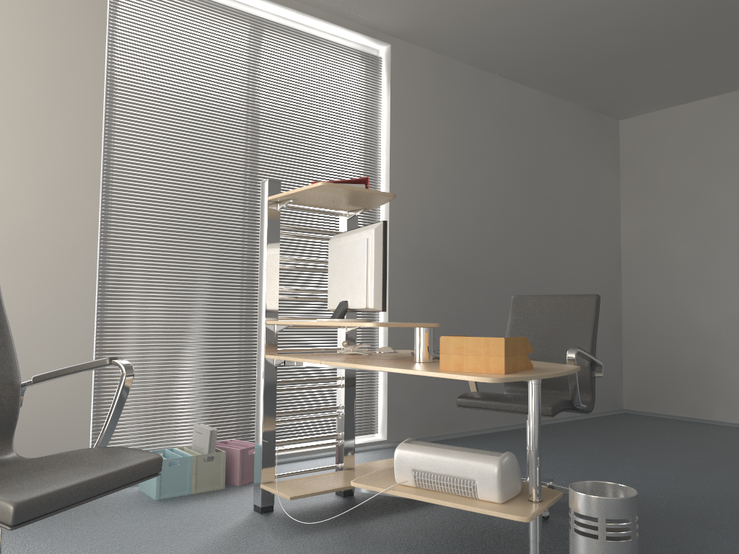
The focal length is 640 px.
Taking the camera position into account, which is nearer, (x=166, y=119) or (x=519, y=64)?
(x=166, y=119)

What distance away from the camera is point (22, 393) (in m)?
1.91

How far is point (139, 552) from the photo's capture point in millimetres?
2446

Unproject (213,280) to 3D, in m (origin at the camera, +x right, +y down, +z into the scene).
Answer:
(-0.94, 0.02, 3.85)

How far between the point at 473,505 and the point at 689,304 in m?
4.67

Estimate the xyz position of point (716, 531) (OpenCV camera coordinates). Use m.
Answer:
(1.50, 1.10, 2.77)

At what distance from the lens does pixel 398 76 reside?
15.6 ft

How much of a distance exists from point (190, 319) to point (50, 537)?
56.0 inches

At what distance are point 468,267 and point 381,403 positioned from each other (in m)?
1.32

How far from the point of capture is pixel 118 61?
140 inches

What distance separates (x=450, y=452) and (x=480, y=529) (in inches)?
27.4

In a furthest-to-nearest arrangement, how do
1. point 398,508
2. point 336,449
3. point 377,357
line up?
point 336,449, point 398,508, point 377,357

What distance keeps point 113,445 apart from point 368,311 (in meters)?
1.73

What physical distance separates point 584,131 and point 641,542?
4.50 meters

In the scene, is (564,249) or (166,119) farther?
(564,249)

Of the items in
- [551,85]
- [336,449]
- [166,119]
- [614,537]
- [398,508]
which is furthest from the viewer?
[551,85]

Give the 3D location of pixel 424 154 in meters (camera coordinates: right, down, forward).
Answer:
(0.42, -0.94, 4.88)

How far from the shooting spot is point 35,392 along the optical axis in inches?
124

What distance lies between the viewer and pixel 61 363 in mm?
3241

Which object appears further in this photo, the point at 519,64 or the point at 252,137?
the point at 519,64

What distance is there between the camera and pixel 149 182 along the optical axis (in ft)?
11.9

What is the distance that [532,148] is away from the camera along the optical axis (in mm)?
5709

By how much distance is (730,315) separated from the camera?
5690 mm
